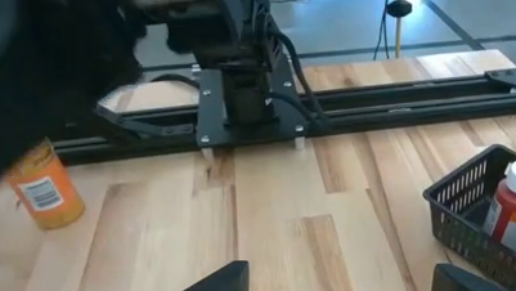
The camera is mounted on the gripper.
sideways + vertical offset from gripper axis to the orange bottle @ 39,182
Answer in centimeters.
25.4 to the left; 5.5 down
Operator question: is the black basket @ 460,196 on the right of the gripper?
Yes.
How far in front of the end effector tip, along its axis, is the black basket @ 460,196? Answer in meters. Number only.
0.270
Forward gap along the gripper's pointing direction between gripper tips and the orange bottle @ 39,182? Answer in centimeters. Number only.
25.9
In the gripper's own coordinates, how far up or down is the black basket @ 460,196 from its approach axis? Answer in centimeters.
7.2 down
